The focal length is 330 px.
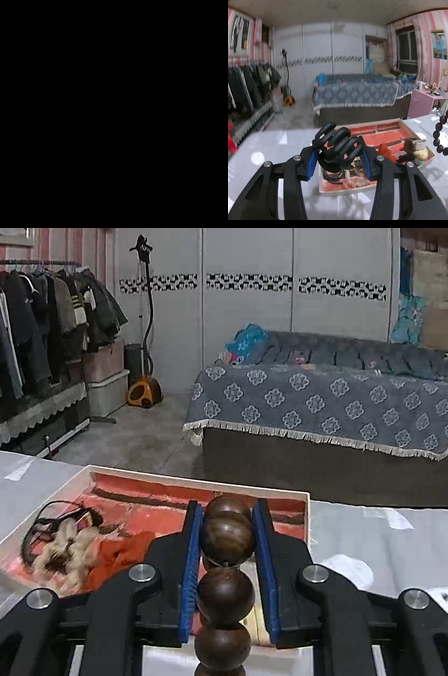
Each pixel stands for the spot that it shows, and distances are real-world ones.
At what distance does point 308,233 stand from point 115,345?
2167mm

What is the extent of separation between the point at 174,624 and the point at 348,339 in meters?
3.34

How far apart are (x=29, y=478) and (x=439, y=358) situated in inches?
122.14

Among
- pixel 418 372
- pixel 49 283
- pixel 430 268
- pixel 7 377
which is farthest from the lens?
pixel 430 268

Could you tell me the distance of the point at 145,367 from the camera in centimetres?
324.9

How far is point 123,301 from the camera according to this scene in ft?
10.80

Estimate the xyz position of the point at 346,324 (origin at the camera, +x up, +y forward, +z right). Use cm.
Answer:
(125.2, 300.4, 122.1)

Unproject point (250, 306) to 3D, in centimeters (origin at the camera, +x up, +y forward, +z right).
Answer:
(145.1, 311.6, 26.5)

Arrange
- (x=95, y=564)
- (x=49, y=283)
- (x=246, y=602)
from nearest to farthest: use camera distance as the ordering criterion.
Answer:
(x=246, y=602)
(x=95, y=564)
(x=49, y=283)

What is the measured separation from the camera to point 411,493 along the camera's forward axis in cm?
148.2

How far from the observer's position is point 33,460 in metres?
0.56

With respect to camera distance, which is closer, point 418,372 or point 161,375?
point 418,372

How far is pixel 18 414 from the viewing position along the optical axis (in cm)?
178.5

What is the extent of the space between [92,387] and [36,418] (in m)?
0.79

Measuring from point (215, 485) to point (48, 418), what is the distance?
2090 mm

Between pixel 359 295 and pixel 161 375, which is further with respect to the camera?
pixel 161 375

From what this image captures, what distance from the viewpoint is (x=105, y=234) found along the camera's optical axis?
2.92 meters

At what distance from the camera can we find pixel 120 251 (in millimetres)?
3046

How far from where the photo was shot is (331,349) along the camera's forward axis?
286.4 cm

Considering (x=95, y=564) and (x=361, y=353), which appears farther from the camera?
(x=361, y=353)

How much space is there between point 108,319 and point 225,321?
133.1cm

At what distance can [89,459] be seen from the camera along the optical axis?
85.77 inches

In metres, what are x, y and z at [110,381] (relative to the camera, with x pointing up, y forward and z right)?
(0.630, 2.866, -1.029)
